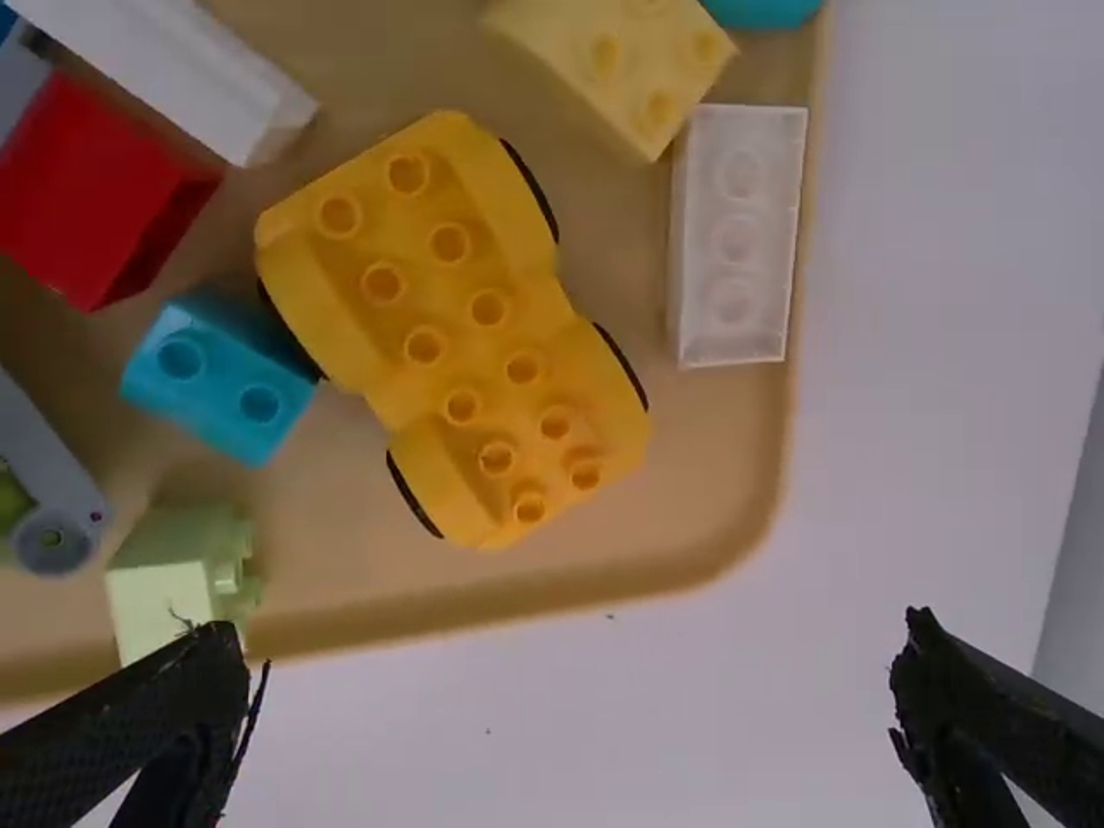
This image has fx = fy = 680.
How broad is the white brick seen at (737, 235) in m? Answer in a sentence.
Edge to edge, the white brick seen at (737, 235) spans 0.034 m.
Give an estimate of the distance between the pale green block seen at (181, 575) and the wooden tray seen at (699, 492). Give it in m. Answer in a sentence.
The 3D distance between the pale green block and the wooden tray comes to 0.138 m.
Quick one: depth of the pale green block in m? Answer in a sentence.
The distance between the lens and the pale green block is 0.141 m.
